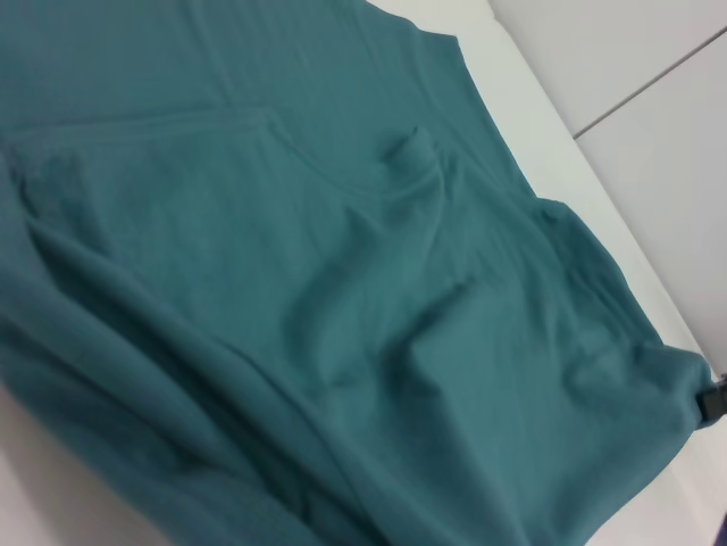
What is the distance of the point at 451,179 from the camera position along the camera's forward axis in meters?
0.495

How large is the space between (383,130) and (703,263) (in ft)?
1.677

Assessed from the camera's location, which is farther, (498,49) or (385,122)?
(498,49)

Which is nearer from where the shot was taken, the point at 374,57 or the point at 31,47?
the point at 31,47

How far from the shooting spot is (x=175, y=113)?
31.9cm

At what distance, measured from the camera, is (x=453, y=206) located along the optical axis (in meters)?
0.476

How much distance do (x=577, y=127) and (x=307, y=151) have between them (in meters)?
0.587

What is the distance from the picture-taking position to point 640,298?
72.3 cm

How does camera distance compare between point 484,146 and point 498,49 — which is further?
point 498,49

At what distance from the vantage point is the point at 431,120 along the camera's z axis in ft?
1.744

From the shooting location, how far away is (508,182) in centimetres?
56.8

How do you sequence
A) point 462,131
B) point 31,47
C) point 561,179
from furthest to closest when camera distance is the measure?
point 561,179, point 462,131, point 31,47

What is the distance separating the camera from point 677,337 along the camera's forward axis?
0.756 metres

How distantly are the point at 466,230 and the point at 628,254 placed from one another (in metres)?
0.386

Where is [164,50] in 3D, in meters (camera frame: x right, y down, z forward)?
(-0.093, -0.109, 0.337)

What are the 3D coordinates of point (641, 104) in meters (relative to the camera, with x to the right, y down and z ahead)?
(0.336, -0.204, 0.824)

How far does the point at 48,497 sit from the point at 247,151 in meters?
0.194

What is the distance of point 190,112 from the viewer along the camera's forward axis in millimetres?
327

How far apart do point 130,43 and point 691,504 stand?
49.7cm

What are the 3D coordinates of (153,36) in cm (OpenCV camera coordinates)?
(-9.7, -11.6, 33.6)

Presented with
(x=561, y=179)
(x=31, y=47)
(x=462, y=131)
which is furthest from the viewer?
(x=561, y=179)

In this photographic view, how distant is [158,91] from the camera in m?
0.320

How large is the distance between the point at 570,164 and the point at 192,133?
57.9 cm
